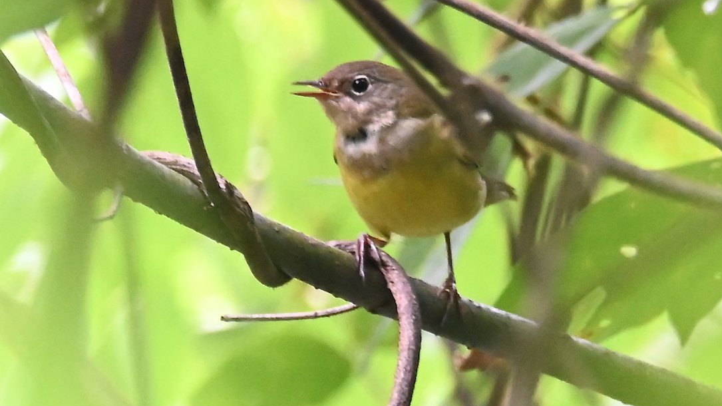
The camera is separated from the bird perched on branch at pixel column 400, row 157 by 0.43 metres.
